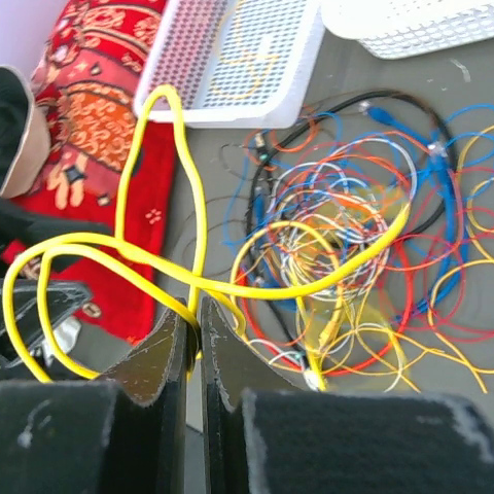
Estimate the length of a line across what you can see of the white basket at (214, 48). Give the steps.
Physical size ≈ 25.1 cm
Opposite edges: (146, 63), (314, 63)
Apparent size = 314 − 146 = 168 px
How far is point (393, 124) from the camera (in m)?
0.47
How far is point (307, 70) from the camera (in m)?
0.53
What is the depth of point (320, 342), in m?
0.45
